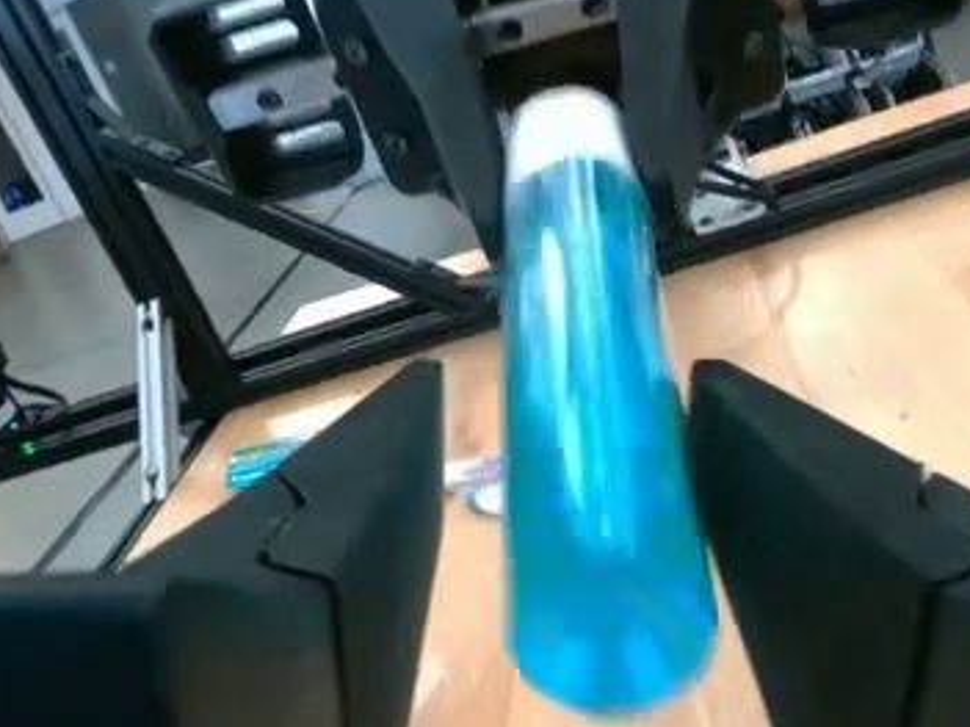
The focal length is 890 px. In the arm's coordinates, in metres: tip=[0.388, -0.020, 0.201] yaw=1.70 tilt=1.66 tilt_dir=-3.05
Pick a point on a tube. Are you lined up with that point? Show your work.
Tube: at (592, 435)
Spot straight below the gripper: (564, 394)
Gap right in the picture ~ 0.002 m
Gap up in the picture ~ -0.012 m
Picture right, in the arm's axes = (cos(yaw), sin(yaw)) = (cos(1.70), sin(1.70)) = (-0.129, 0.992)
Picture up, in the arm's axes = (-sin(yaw), cos(yaw)) = (-0.992, -0.129)
Move = gap right * picture right + gap up * picture up = 0.002 * (-0.129, 0.992) + (-0.012) * (-0.992, -0.129) = (0.012, 0.004) m
Target = tip + move = (0.388, -0.020) + (0.012, 0.004) = (0.400, -0.016) m
Distance to move = sqrt(0.012**2 + 0.004**2) = 0.013 m
Lined up (within 0.02 m)? 0.013 < 0.02, so yes
